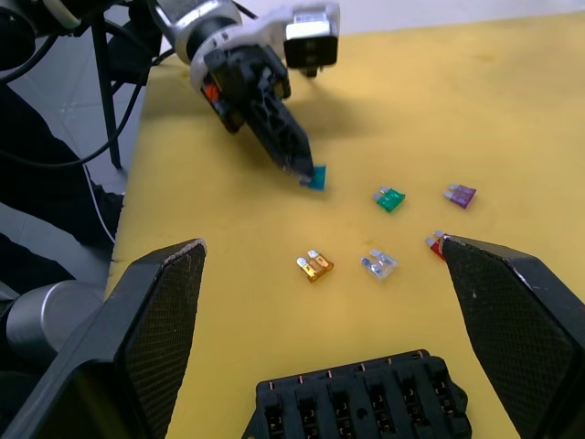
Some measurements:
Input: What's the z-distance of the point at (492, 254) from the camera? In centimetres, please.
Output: I'd estimate 7.9 centimeters.
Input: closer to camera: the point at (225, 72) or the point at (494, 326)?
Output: That would be the point at (494, 326).
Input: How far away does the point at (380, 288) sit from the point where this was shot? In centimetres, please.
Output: About 22.7 centimeters from the camera.
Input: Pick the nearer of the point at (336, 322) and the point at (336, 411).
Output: That would be the point at (336, 411).
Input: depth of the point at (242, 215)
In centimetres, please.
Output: I'd say 26.0 centimeters.
